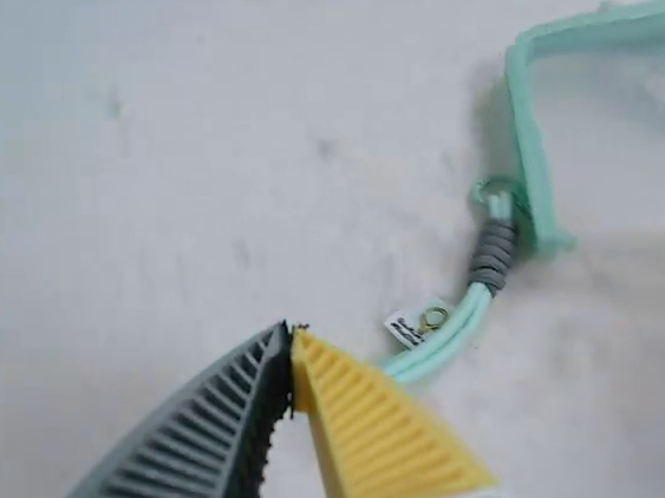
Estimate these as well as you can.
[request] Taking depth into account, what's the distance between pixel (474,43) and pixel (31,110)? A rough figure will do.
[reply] Approximately 284 mm.
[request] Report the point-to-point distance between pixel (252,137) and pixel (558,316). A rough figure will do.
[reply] My estimate is 188 mm.
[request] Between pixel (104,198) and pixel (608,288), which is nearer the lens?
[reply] pixel (608,288)
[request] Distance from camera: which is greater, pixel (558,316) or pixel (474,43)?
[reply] Looks like pixel (474,43).
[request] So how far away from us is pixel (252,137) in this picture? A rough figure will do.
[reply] 308 mm.
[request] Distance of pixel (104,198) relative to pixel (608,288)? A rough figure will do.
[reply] Approximately 262 mm.
